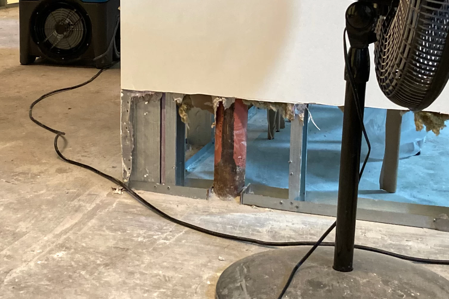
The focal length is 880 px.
From the camera, how far is the fan pole?

2.07 m

please estimate depth for pixel (120, 230)

2.49 m

Can you estimate how far pixel (120, 230) is from the fan pole near (352, 132)?

0.76 m

How far is pixel (164, 102) from me, looking through this camera?

2.69 m

Estimate, in the real 3D scene, the distance from pixel (72, 223) to pixel (249, 37).

0.74 m

What's the distance to pixel (249, 37) from the camera position?

2.53 m

